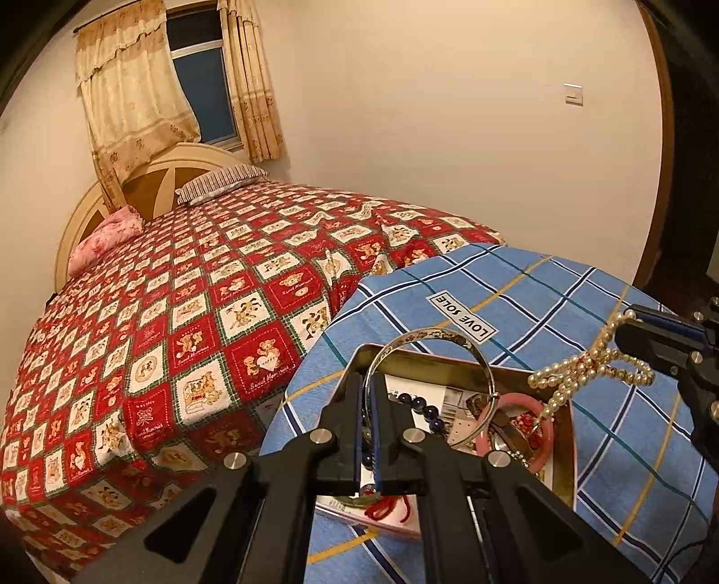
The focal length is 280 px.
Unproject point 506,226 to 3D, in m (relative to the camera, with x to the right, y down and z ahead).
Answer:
(0.767, -0.443, 1.285)

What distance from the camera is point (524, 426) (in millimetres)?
198

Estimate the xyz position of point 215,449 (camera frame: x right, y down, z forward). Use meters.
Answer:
(-0.206, 0.195, 0.312)

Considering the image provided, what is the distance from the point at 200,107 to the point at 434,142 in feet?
5.74

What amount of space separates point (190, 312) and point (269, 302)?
157 millimetres

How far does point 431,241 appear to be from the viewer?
0.52 meters

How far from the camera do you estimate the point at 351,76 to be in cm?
148.6

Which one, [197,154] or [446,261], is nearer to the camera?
[446,261]

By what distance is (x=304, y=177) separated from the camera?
7.244 feet

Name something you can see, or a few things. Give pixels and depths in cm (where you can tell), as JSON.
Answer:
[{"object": "open metal tin", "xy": [572, 454], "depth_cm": 14.0}, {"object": "dark purple bead bracelet", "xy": [428, 410]}, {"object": "thin silver bangle", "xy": [450, 333]}, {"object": "blue plaid cloth", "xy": [562, 297], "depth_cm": 32.9}, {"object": "red patterned quilt", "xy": [180, 306], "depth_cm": 44.4}, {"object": "pearl strand", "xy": [584, 366]}]

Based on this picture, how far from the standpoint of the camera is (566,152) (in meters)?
0.82

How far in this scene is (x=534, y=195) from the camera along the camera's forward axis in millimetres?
1067

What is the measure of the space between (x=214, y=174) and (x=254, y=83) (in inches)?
32.81

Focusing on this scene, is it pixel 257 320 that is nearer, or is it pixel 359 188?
pixel 257 320

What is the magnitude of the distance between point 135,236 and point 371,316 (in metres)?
1.65

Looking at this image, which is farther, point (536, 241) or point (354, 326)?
point (536, 241)

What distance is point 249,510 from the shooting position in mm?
55

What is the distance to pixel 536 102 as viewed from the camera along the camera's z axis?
2.598ft
